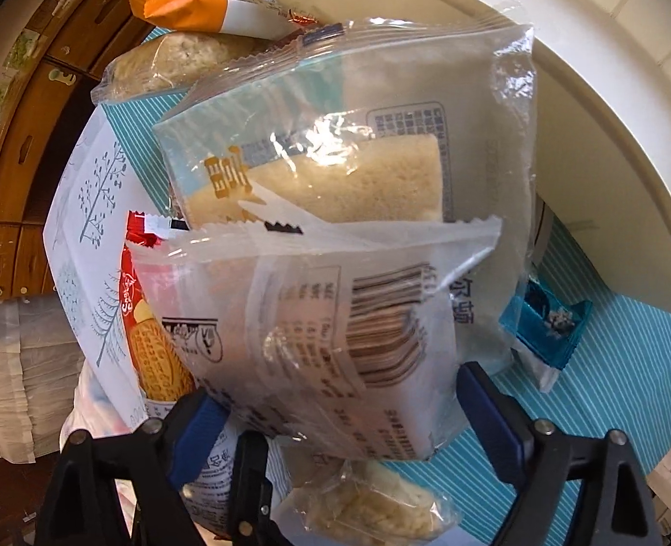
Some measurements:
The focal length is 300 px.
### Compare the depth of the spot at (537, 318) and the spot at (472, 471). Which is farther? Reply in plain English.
The spot at (472, 471).

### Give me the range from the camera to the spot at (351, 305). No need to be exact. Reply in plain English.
Roughly 6 centimetres.

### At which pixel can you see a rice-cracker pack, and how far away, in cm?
(371, 510), 12 centimetres

